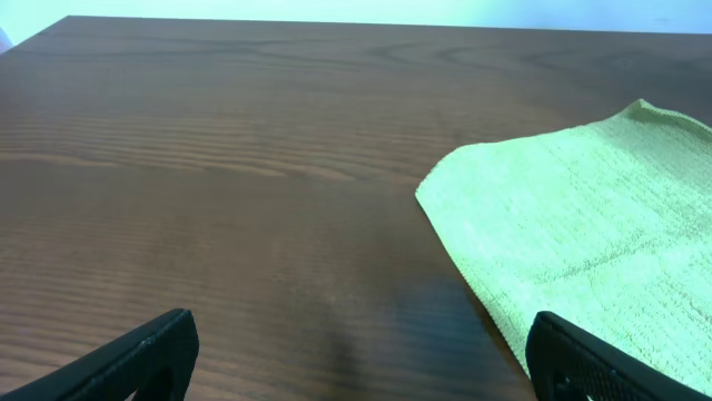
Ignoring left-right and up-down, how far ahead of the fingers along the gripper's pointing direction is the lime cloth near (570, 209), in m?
Around 0.190 m.
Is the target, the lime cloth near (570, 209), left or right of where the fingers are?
Right.
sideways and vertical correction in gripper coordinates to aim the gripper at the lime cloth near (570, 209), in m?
Right: 0.172 m, then down: 0.063 m.
